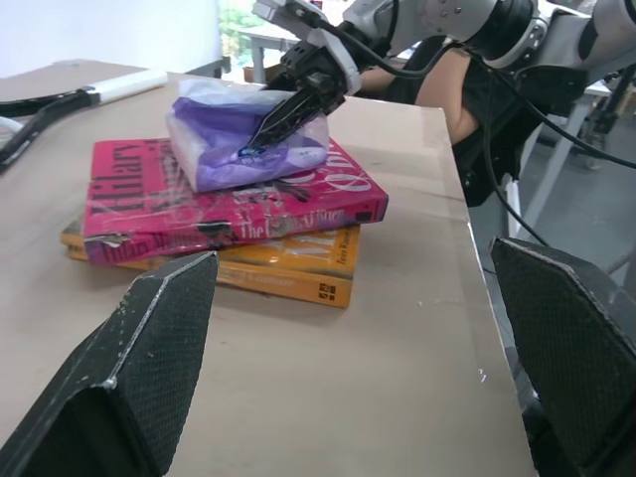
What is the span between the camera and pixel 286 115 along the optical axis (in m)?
0.313

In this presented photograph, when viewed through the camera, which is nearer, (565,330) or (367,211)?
(565,330)

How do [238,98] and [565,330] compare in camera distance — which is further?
[238,98]

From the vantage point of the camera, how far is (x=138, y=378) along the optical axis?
0.060 m

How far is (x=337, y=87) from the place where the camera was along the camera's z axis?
1.038ft

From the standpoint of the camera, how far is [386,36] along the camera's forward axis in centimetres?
32.4

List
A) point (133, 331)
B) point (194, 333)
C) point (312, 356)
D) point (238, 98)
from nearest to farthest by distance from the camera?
1. point (133, 331)
2. point (194, 333)
3. point (312, 356)
4. point (238, 98)

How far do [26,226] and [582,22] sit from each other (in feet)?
1.630

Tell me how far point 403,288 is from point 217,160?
0.172 metres

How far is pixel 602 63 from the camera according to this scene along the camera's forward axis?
30.2 centimetres

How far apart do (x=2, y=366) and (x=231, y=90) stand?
25.0 centimetres

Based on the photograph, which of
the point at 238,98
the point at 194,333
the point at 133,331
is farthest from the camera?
the point at 238,98

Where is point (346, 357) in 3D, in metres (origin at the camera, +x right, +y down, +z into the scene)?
(0.017, 0.073, 0.246)

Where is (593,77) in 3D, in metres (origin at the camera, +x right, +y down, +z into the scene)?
(0.224, -0.134, 0.315)

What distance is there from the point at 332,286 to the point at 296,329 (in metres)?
0.038

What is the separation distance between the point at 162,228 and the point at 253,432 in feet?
0.444

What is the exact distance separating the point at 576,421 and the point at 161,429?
72 millimetres

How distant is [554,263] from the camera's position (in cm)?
7.6

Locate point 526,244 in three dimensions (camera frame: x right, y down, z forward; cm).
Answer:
(4.8, 0.1, 9.0)

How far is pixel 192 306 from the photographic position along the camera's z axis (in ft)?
0.273

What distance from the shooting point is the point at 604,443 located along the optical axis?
6.1cm

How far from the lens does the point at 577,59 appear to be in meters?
0.309

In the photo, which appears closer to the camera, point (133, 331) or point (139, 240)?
point (133, 331)
